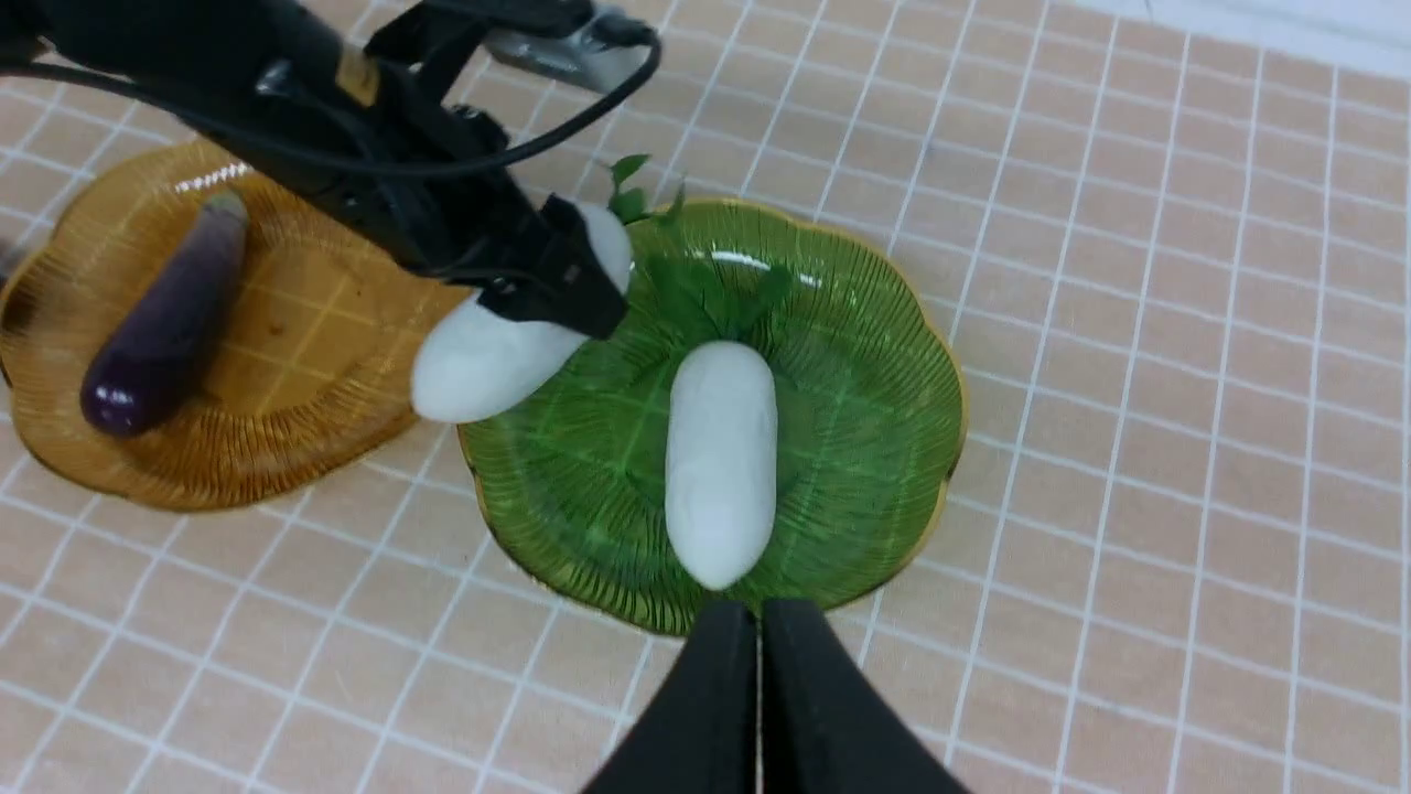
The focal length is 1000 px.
Would the centre of the photo get closer to the eggplant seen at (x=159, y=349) if the eggplant were nudged slightly rightward? Answer in JSON. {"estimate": "yes"}
If you kept only the pixel columns with index above width / 2, would the eggplant still be visible? Answer in JSON. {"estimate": "no"}
